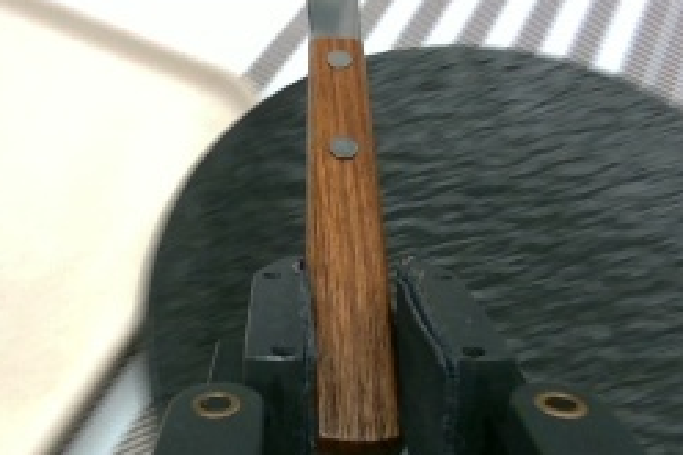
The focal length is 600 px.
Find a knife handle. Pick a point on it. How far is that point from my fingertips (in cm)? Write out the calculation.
Where the fingertips would meet: at (346, 307), depth: about 11.2 cm
Knife handle: at (359, 428), depth: about 8.6 cm
Ahead = object depth - fingertip depth = 8.6 - 11.2 = -2.6 cm
Right of the fingertips: about 0.0 cm
Down from the fingertips: about 1.6 cm
Straight-line distance = sqrt(ahead^2 + right^2 + down^2) = sqrt((-2.6)^2 + 0.0^2 + 1.6^2) = 3.1 cm
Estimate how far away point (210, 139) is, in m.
0.221
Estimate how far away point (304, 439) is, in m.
0.076
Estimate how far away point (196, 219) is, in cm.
18.0
